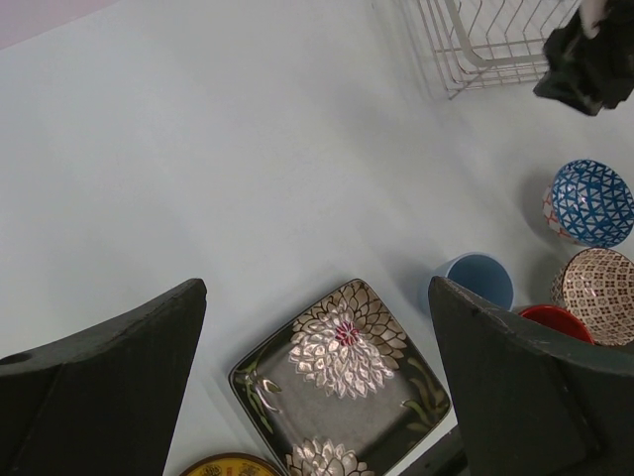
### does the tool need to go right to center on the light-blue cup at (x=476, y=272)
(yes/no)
yes

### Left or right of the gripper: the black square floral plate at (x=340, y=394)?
right

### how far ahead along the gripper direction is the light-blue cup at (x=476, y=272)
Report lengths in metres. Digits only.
0.160

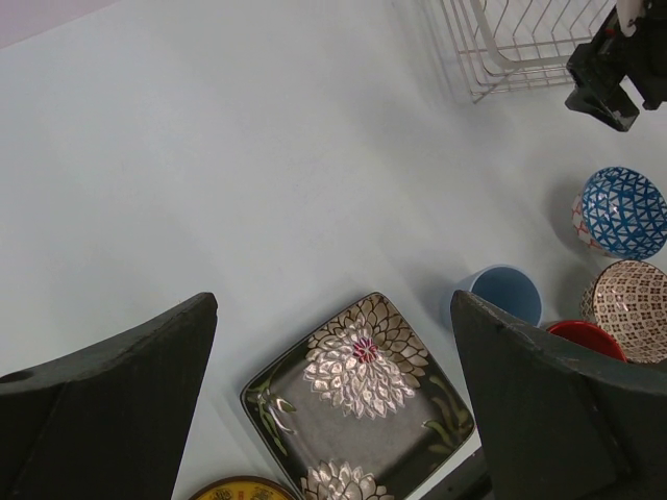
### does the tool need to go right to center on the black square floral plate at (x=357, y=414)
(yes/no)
yes

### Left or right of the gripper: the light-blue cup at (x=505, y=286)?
right

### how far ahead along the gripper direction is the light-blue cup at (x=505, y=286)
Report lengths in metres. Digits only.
0.158

